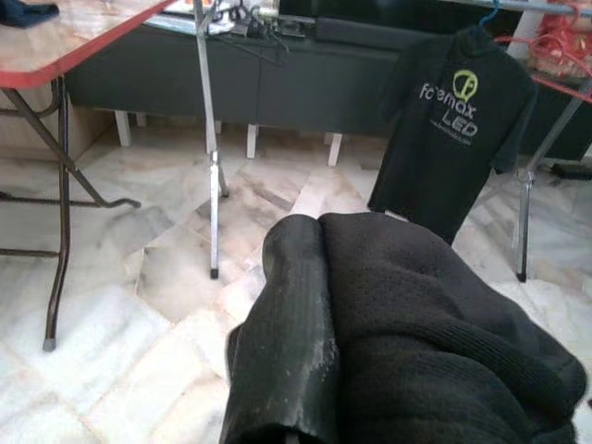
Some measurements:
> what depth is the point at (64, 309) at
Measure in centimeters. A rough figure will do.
Approximately 97 centimeters.
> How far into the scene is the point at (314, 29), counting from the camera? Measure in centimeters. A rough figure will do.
148 centimeters.
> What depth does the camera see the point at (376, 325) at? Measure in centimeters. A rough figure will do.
7 centimeters or so.
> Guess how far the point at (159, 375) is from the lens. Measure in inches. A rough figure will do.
34 inches from the camera.
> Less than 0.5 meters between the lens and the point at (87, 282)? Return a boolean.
false
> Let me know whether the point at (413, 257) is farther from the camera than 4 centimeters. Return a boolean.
true
